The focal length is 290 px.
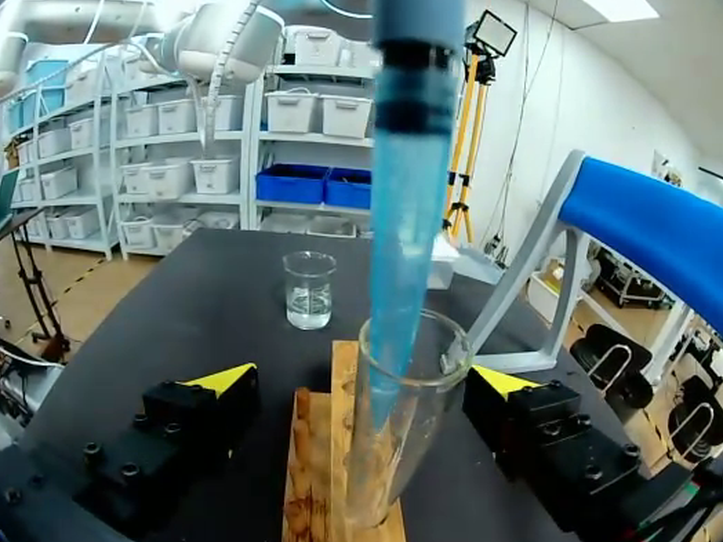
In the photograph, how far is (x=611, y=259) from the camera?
216.5 centimetres

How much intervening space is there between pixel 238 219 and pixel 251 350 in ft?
5.91

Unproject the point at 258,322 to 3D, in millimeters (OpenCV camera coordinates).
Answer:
(-135, 67, 362)

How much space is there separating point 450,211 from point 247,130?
140.6cm

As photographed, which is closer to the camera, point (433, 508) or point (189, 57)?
point (433, 508)

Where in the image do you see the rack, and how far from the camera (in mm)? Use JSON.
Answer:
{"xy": [311, 498], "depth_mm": 161}

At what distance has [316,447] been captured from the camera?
0.20m

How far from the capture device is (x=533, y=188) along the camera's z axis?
2.28m

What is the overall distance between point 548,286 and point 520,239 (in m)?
0.82

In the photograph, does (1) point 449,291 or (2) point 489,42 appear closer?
(1) point 449,291

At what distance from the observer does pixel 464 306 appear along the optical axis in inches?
17.73

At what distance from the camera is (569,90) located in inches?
71.99

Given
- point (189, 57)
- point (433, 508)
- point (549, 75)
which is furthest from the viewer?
point (549, 75)

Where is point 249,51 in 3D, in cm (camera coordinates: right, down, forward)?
(-10.9, -21.1, 20.6)

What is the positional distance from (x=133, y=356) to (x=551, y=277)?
229.5 cm

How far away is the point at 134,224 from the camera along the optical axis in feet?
5.41

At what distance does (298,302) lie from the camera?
34.3cm

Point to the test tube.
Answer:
(427, 399)

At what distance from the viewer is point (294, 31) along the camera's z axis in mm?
1565
